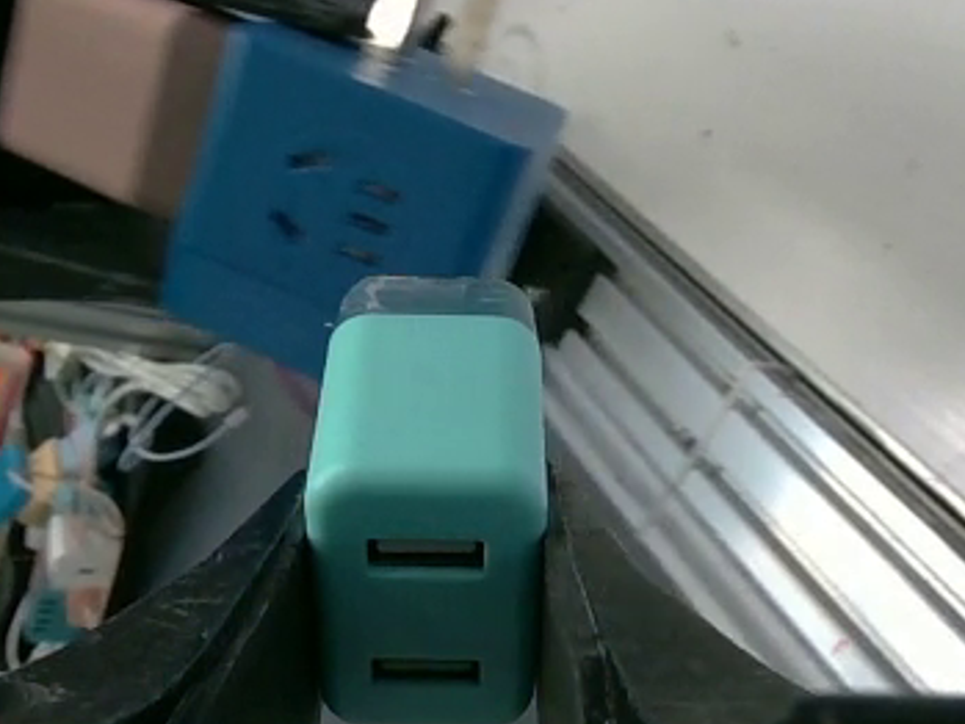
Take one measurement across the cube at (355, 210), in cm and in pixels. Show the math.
Real size ≈ 6.4 cm
Opposite edges: (308, 370), (402, 55)
Apparent size = sqrt((402 - 308)^2 + (370 - 55)^2) = 329 px
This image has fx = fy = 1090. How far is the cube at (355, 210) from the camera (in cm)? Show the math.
Depth = focal length * real size / apparent size = 1090 * 6.4 / 329 = 21.2 cm
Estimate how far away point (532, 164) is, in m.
0.199
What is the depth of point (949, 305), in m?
0.355
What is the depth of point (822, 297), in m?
0.398
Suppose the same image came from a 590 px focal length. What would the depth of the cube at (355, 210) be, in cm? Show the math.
Depth = focal length * real size / apparent size = 590 * 6.4 / 329 = 11.5 cm
